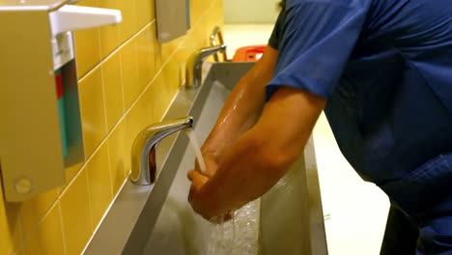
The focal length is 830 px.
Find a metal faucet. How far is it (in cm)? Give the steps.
Position in the image: (150, 146)
Opposite edges: (130, 179), (188, 116)
Apparent size = √((188 − 130)² + (179 − 116)²) = 86 px
Real size ≈ 18.1 cm
Distance from the camera = focal length × real size / apparent size = 830 × 18.1 / 86 = 174.7 cm
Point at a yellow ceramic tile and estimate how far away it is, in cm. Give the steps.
Position in the image: (92, 111)
Opposite edges: (87, 157), (96, 69)
Apparent size = √((96 − 87)² + (157 − 69)²) = 88 px
Real size ≈ 16.8 cm
Distance from the camera = focal length × real size / apparent size = 830 × 16.8 / 88 = 158.5 cm
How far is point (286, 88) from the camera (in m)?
1.377
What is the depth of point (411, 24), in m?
1.363
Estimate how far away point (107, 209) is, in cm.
168.2
